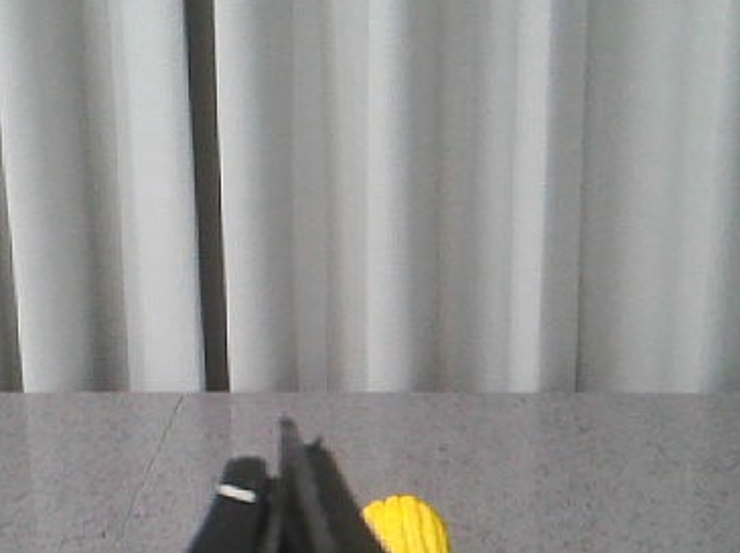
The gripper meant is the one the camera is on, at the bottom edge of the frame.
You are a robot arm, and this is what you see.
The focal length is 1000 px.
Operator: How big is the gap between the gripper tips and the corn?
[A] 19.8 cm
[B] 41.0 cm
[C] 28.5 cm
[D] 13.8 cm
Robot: B
